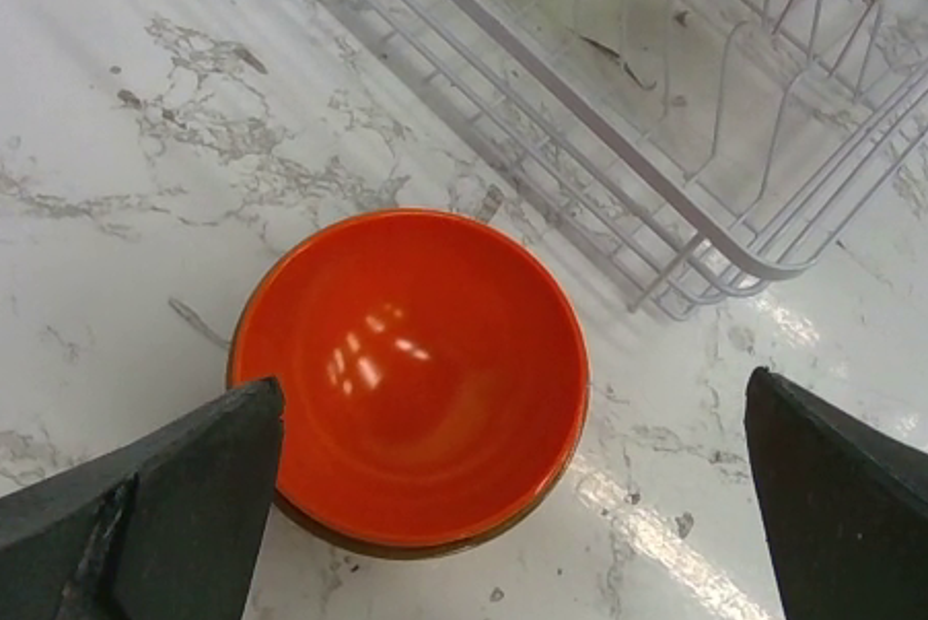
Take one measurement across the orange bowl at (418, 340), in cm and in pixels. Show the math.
True size ≈ 11.3 cm
Edges: (347, 221), (484, 535)
Apparent size = √((484 - 347)² + (535 - 221)²) = 343 px
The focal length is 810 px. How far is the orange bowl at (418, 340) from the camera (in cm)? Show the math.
Depth = focal length · true size / apparent size = 810 · 11.3 / 343 = 26.7 cm
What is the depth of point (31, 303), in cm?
32.9
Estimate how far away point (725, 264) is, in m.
0.40
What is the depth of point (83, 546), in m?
0.08
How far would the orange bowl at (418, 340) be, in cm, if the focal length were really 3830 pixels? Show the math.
Depth = focal length · true size / apparent size = 3830 · 11.3 / 343 = 126.2 cm
